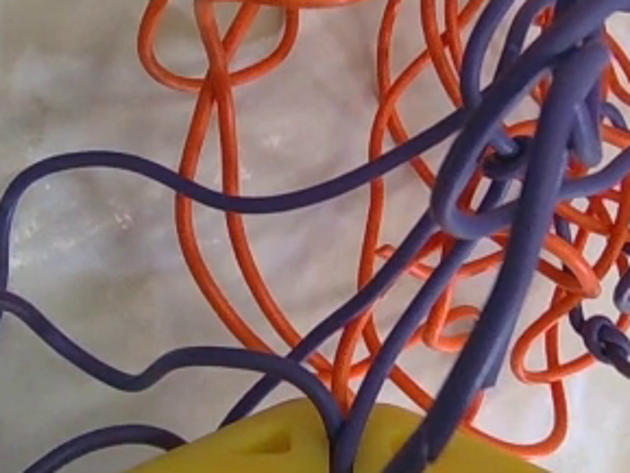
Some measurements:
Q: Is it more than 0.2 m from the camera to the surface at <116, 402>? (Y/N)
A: N
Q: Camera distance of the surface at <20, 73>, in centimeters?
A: 10.6 cm
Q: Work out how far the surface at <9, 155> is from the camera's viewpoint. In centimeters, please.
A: 10.5 cm
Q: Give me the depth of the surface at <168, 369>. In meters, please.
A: 0.111 m
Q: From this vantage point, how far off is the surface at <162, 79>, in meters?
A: 0.112 m
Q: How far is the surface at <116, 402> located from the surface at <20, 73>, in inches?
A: 1.7 in
